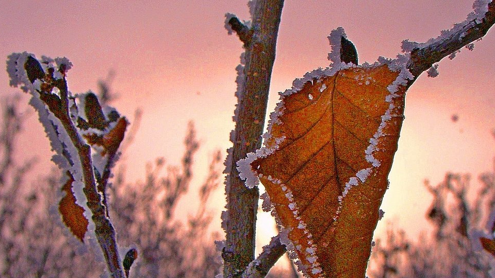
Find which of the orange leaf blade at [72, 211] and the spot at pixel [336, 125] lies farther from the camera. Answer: the orange leaf blade at [72, 211]
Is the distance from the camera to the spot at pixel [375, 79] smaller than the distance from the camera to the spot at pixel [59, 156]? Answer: yes
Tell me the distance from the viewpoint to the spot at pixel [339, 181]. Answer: 11.7 cm
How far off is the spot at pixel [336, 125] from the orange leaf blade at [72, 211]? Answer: 6.1 cm
